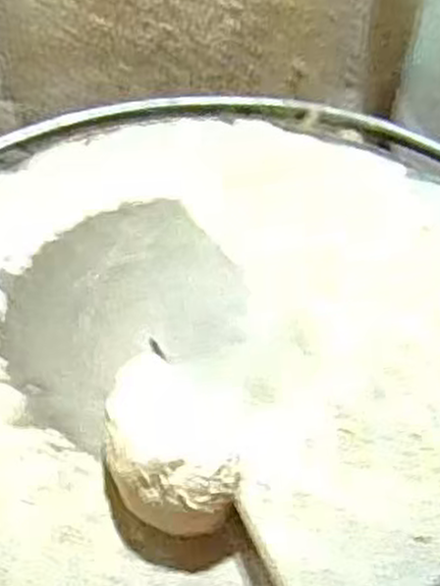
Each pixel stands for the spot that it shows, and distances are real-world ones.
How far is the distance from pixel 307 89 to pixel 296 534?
740 mm

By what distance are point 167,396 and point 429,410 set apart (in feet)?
0.71

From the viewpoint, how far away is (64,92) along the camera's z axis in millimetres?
1124

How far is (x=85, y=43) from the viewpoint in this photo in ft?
3.54

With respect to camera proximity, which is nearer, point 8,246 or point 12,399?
point 12,399

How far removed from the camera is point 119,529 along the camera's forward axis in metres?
0.56

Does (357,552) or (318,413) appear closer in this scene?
(357,552)

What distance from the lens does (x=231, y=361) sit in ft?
2.19

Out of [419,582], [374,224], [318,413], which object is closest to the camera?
[419,582]

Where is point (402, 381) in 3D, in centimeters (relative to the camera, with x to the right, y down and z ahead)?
(15.5, 7.7, 65.7)

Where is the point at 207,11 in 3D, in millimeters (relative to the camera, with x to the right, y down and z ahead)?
(-16, -348, 1061)

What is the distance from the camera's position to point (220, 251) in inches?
30.55

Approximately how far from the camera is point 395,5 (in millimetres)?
1074

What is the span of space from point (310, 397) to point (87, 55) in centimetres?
64.6

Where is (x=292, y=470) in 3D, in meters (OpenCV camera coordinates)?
(0.057, 0.139, 0.590)

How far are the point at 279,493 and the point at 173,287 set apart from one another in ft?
0.79

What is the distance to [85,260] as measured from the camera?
0.77 meters

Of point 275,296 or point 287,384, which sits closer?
point 287,384

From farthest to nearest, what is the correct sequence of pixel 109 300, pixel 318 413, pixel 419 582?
1. pixel 109 300
2. pixel 318 413
3. pixel 419 582

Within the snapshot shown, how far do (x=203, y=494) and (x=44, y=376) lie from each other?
0.685ft

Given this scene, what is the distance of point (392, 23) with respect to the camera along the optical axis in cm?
108.8

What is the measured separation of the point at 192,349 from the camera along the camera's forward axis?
67.5 cm

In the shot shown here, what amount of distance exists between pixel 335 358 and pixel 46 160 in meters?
0.42
